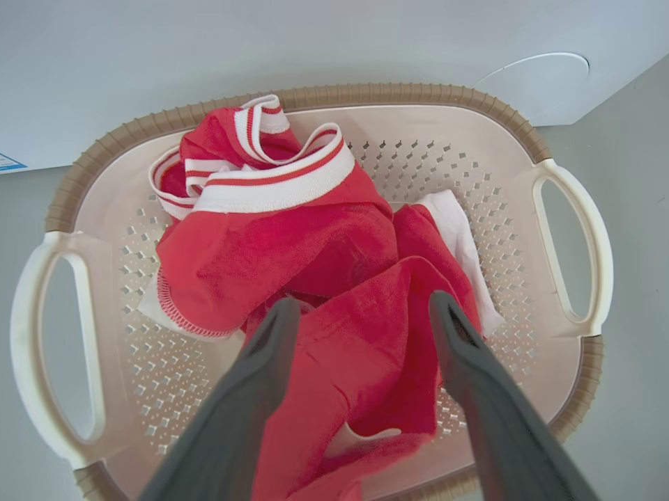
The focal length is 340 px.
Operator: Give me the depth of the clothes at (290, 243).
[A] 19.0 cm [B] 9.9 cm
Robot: A
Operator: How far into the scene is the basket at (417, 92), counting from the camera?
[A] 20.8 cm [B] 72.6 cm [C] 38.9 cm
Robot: A
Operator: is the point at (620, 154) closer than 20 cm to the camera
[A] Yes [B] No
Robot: B
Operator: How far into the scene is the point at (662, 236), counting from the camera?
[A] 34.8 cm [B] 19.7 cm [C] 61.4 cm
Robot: A
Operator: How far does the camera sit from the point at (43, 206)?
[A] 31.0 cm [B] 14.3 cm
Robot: A
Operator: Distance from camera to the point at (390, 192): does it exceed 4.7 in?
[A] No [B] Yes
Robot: B
